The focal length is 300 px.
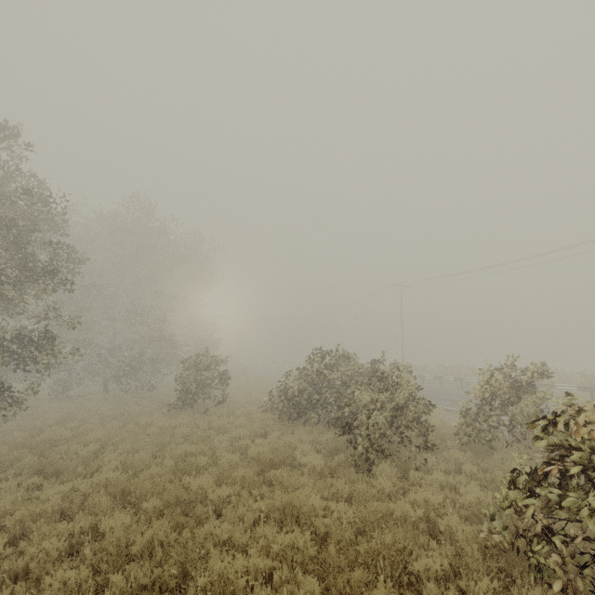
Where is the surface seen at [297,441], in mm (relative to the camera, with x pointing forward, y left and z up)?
(10180, 16, -4915)

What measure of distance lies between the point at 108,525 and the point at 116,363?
2233 centimetres

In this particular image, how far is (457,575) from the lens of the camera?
4082 mm

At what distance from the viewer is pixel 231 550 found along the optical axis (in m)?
4.86

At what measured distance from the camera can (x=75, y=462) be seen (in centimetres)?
907

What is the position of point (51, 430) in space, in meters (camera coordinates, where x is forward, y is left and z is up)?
(12.76, 10.55, -5.72)

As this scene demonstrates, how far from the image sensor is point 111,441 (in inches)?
458

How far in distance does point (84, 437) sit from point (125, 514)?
6.68 m

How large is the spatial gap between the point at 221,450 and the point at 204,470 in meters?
1.45

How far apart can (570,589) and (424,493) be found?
7.39 feet

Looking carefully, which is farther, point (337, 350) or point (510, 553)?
point (337, 350)

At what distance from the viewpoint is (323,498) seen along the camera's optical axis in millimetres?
6637

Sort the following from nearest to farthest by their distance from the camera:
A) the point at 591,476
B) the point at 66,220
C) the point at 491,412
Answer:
1. the point at 591,476
2. the point at 491,412
3. the point at 66,220

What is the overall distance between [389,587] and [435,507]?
241cm

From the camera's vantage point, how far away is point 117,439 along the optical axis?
11500 mm

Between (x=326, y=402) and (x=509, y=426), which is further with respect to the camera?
(x=326, y=402)

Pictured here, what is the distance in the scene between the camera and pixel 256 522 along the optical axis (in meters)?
6.02

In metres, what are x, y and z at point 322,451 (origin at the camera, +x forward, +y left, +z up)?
(9.43, -0.78, -4.88)

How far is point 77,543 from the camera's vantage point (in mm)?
5500

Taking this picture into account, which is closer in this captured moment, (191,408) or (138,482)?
(138,482)

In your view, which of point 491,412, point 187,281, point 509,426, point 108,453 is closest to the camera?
point 509,426

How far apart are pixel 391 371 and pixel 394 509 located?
8.69m
